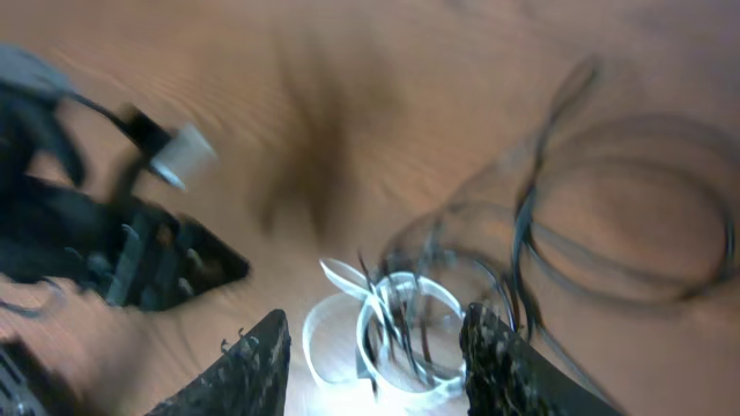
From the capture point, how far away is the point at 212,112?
1.729 feet

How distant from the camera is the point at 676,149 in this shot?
1.030 ft

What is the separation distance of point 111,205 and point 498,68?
14.75 inches

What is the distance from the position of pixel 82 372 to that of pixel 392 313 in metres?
0.406

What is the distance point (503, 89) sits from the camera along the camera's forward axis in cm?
38.6

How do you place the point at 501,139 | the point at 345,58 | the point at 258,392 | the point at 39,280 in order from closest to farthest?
the point at 258,392
the point at 39,280
the point at 501,139
the point at 345,58

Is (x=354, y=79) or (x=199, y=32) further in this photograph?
(x=199, y=32)

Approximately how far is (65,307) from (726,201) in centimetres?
73.9

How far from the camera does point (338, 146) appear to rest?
17.08 inches

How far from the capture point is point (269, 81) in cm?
50.7

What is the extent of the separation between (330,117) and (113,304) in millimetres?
296

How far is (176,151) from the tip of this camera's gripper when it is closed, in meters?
0.247

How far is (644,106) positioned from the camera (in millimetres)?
333

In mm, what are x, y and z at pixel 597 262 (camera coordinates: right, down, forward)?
(191, 47, 308)

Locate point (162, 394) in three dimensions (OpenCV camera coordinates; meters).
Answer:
(-0.227, 0.209, 0.413)

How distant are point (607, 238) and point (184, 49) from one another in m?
0.635

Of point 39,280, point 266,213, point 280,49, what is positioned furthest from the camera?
point 280,49

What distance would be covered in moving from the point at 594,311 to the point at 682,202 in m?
0.114

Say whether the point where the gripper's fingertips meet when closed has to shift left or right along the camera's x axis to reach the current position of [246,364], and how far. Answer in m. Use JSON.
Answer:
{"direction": "left", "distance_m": 0.023}

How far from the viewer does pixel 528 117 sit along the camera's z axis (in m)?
0.367

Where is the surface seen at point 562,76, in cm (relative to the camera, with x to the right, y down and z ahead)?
(19.4, -12.8, 36.8)

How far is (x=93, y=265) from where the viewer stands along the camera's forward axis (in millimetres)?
239

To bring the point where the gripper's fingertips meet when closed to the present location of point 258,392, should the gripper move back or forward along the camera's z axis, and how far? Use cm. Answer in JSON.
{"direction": "back", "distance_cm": 1.8}

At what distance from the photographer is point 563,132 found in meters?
0.351

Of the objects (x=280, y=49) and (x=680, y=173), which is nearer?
(x=680, y=173)

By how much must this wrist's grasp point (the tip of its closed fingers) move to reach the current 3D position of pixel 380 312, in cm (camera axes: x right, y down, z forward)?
(1.4, 6.6, 26.2)

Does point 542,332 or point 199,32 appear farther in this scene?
point 199,32
